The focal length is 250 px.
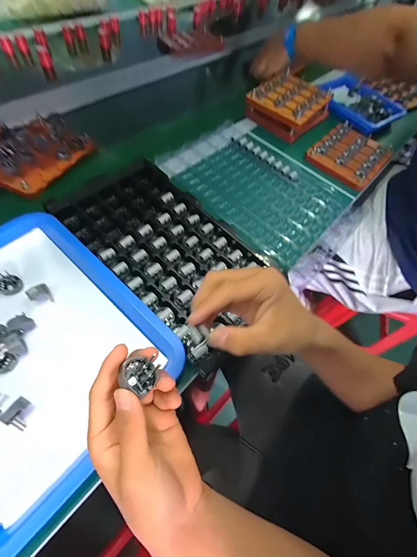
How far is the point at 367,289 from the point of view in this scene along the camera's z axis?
628 millimetres

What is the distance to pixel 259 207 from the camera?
464 millimetres

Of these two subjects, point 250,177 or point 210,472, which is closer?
point 210,472

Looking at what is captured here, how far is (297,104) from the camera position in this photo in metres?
0.584

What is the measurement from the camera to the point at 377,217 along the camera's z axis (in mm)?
580

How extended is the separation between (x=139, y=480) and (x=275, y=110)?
687mm

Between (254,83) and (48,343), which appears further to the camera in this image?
(254,83)

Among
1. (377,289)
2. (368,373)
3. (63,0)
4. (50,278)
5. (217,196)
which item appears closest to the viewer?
(368,373)

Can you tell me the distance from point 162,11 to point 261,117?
755mm

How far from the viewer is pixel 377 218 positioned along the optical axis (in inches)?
22.69

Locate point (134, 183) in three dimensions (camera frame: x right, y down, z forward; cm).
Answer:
(-13.4, -17.1, 44.1)

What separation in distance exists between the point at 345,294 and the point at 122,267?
567 mm

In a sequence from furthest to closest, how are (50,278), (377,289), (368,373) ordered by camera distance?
(377,289) → (50,278) → (368,373)

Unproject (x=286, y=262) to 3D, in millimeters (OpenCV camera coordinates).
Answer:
(128, -27, 413)

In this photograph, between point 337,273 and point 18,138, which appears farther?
point 337,273

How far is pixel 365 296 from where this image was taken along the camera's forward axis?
0.633 meters

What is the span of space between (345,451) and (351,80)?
0.909 meters

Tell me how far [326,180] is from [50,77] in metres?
0.813

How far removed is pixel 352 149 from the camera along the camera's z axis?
0.586 meters

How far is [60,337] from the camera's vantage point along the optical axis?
0.329 m

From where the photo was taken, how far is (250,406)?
1.355 ft

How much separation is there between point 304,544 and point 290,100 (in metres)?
0.777

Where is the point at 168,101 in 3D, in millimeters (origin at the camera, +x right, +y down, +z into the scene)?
(-165, -725, 1010)
